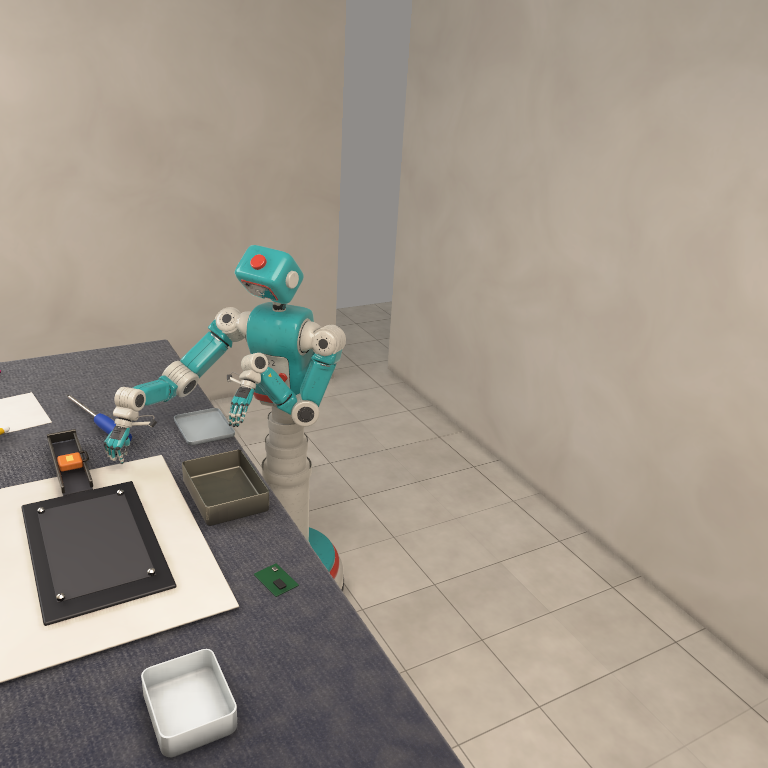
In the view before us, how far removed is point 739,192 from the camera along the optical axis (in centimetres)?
219.8

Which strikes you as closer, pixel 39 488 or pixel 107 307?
pixel 39 488

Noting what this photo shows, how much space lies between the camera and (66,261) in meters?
3.241

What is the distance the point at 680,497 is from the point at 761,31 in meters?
1.483

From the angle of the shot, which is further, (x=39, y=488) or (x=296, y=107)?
(x=296, y=107)

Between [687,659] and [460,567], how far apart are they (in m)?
0.830

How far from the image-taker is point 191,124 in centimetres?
325.6

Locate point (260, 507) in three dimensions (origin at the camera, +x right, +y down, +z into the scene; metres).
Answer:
(-0.304, 0.304, 1.811)

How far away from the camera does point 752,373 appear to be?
2.262 meters

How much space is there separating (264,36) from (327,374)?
75.80 inches

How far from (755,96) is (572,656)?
1809mm

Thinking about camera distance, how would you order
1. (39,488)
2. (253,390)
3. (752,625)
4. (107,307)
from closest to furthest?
(39,488) < (253,390) < (752,625) < (107,307)

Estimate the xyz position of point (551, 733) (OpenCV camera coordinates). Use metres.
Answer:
(0.493, 1.028, 2.167)

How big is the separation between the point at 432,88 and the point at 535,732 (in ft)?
9.079

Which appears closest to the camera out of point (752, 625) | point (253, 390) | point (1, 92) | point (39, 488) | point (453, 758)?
point (453, 758)

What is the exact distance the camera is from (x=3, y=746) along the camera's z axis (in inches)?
47.87

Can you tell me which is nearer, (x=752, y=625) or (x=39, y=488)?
(x=39, y=488)

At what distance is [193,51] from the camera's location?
10.290 ft

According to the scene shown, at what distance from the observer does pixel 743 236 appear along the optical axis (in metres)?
2.211

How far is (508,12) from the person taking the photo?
294.2 cm

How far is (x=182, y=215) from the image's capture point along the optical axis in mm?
3403

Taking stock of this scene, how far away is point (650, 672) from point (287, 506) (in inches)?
51.12

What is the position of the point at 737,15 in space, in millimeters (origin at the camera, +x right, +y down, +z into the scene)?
(1013, -1056, 2111)
